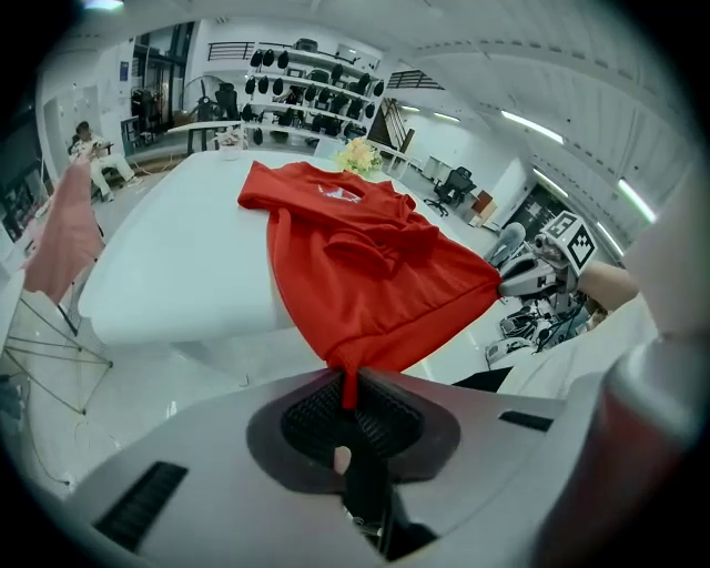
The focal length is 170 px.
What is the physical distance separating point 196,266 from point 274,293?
0.344 feet

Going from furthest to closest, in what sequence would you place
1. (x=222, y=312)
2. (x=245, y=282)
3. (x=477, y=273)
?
(x=477, y=273), (x=245, y=282), (x=222, y=312)

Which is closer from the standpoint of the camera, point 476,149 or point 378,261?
point 378,261

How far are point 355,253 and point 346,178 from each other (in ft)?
1.016

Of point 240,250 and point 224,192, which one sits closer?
point 240,250

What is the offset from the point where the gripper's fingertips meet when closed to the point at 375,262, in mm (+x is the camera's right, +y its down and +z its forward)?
(20, -79, 83)

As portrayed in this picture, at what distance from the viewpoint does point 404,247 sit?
0.234 metres

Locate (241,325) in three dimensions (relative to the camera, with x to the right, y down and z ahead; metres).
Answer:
(-0.109, 0.041, 0.146)

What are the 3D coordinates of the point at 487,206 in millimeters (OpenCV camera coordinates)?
(3894, -2225, 3748)

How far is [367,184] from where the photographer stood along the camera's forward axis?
0.400 m

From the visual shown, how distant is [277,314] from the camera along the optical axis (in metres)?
0.164

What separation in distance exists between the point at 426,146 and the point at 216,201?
754.7 centimetres

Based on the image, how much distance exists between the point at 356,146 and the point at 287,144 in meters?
3.560

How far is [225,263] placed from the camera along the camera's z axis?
0.567 ft

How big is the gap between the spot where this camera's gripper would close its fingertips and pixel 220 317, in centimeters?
14.4

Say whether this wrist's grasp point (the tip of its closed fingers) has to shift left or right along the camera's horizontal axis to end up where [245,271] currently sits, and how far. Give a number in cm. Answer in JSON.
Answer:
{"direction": "left", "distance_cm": 13.1}

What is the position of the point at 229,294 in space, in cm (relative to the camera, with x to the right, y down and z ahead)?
(-12.9, 1.1, 15.4)

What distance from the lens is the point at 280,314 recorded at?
0.165m

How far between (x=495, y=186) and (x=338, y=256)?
5.850 m

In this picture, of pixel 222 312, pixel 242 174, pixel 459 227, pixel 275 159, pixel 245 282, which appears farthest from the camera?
pixel 459 227

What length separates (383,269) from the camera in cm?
19.5

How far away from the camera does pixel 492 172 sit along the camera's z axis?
3377 millimetres

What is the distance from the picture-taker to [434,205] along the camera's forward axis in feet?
11.426

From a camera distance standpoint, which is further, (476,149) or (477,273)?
(476,149)

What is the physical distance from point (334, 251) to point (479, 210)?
5663 mm

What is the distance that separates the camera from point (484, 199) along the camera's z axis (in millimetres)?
3713
